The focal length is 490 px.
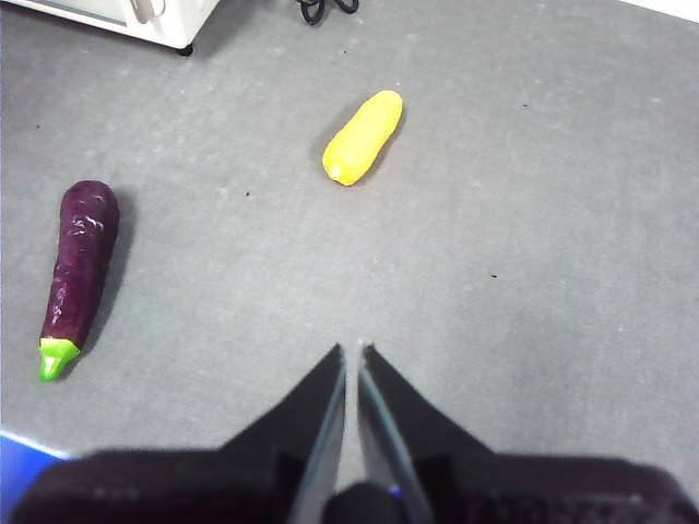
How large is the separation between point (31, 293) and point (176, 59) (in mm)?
296

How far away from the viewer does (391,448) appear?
0.086m

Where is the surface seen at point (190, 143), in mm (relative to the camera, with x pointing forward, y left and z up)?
(493, 167, 117)

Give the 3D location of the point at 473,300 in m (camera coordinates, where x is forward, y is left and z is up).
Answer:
(0.451, -0.105, -0.037)

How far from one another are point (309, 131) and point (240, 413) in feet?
0.969

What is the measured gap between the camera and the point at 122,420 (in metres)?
0.361

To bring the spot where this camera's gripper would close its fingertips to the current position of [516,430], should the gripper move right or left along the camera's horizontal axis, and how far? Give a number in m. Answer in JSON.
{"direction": "right", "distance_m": 0.127}

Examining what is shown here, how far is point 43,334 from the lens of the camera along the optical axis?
0.350 m

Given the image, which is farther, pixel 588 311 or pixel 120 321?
pixel 588 311

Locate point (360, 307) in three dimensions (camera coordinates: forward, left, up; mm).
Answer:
(433, -2, -42)

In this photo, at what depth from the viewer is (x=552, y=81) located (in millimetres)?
616

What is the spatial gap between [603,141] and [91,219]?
21.26 inches

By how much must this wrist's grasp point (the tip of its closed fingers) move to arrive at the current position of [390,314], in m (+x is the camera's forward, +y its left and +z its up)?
(0.299, -0.028, -0.022)

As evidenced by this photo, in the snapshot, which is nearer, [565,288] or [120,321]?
[120,321]

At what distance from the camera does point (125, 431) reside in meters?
0.358

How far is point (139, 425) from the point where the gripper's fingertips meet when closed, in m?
0.294

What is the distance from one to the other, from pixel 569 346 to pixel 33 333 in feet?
1.457

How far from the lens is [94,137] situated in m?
0.480

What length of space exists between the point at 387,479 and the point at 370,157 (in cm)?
41.5

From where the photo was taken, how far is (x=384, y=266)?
0.455 metres

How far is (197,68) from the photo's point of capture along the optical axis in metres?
0.544

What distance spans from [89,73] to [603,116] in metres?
0.583

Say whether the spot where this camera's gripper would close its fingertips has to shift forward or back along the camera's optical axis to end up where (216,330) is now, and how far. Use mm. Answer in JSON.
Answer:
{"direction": "forward", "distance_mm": 271}

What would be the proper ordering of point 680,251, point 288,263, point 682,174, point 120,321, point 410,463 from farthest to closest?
1. point 682,174
2. point 680,251
3. point 288,263
4. point 120,321
5. point 410,463

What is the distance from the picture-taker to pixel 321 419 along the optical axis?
8.7 centimetres

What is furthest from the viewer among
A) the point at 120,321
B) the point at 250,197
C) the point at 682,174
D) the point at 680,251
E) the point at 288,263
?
the point at 682,174

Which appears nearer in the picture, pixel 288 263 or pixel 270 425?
pixel 270 425
